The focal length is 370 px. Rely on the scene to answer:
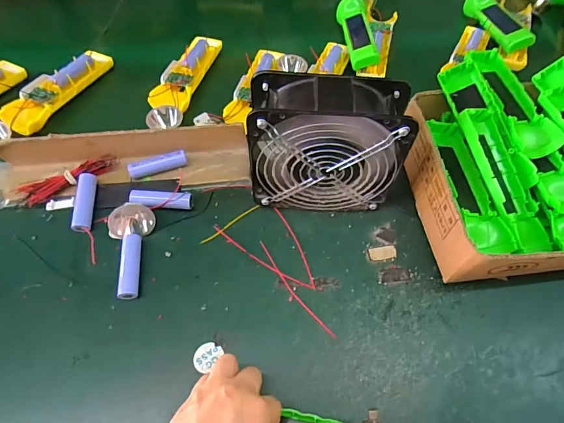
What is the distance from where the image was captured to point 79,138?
0.436 metres

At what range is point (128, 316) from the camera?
375mm

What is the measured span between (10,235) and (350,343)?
37.6cm

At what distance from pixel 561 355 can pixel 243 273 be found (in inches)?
12.90

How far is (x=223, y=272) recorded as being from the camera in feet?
1.306

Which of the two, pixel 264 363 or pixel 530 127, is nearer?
pixel 264 363

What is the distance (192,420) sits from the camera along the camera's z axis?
9.80 inches

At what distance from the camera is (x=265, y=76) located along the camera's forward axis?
1.110 ft

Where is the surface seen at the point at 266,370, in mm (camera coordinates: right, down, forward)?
(-14, 149, 352)

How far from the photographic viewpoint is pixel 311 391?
34.0cm

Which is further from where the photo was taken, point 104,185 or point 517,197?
point 104,185

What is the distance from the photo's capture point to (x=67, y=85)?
0.523 m

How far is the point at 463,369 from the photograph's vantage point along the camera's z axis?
1.124 feet

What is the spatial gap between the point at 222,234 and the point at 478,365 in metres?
0.290

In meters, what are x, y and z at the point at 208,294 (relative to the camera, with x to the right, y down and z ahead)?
(-0.074, 0.085, 0.385)

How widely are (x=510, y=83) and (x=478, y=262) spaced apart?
0.803 feet

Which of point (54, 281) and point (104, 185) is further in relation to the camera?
point (104, 185)

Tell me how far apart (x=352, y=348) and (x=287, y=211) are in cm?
16.5

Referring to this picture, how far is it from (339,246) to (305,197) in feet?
0.218

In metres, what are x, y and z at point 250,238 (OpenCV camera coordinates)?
(-0.033, 0.030, 0.417)

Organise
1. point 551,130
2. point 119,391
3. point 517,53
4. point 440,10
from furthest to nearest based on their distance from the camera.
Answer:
point 440,10, point 517,53, point 551,130, point 119,391

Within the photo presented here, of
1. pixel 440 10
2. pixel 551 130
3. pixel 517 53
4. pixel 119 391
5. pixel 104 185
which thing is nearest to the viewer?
pixel 119 391

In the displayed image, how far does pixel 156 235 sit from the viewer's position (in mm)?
418
